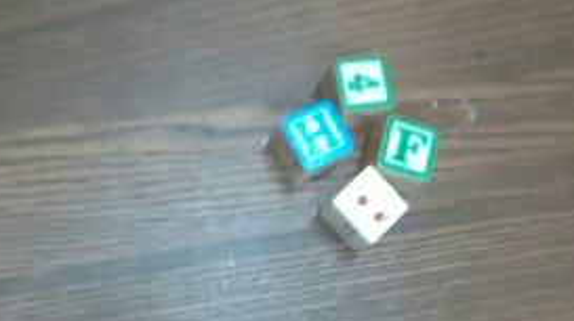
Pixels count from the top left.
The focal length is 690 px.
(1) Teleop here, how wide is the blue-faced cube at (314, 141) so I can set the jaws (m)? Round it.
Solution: Best guess: 0.04 m.
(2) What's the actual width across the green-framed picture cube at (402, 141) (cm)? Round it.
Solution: About 4 cm across.
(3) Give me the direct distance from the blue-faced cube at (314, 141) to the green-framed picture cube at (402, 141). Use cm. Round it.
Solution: I get 5 cm.
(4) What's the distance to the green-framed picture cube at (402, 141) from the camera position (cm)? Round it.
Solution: It's about 36 cm away.
